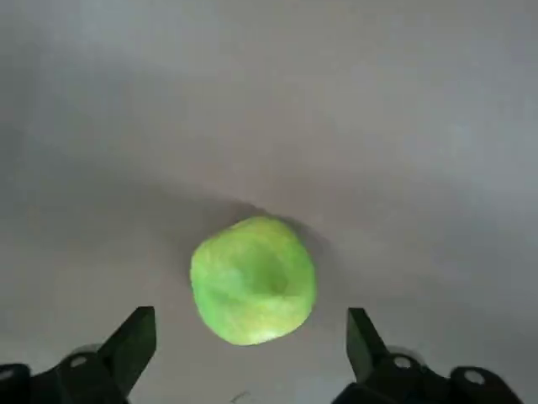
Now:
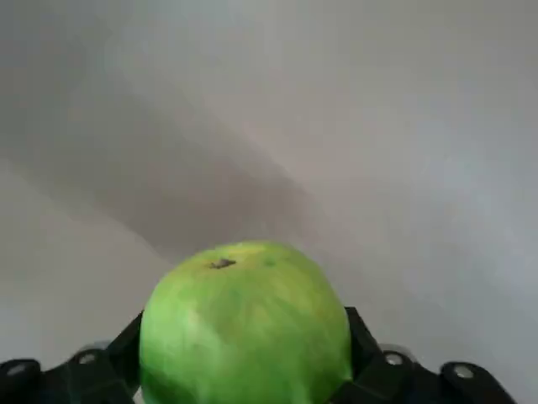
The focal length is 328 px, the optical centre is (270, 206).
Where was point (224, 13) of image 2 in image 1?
out of view
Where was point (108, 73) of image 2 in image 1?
[32, 88]
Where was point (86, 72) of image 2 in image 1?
[14, 94]
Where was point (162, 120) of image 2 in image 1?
[95, 112]
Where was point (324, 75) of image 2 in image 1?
[215, 12]
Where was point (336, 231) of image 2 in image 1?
[286, 154]
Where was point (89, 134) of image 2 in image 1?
[38, 150]
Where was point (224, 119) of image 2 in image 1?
[147, 89]
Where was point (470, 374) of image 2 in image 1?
on the gripper
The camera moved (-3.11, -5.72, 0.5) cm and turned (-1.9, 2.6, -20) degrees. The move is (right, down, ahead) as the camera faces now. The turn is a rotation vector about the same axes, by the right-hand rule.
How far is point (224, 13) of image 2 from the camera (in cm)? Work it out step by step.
Same point in image 1: out of view, so can't triangulate
Depth by eye ≈ 19.3 cm
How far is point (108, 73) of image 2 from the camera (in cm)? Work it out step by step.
Same point in image 1: (32, 88)
Lens distortion: small
Without the rotation = (32, 88) rotated by (1.9, -2.6, 20) degrees = (65, -9)
Parallax in y = -9 - 73 = -82 px
Pixels from centre = -9 - 206 = -215 px
Depth = (focal length · move down - pixels from centre · move ahead) / parallax = (328 · (-5.72) - (-215) · 0.5) / (-82) = (-1876.16 - (-107.5)) / (-82) = -1768.66 / (-82) = 21.6 cm
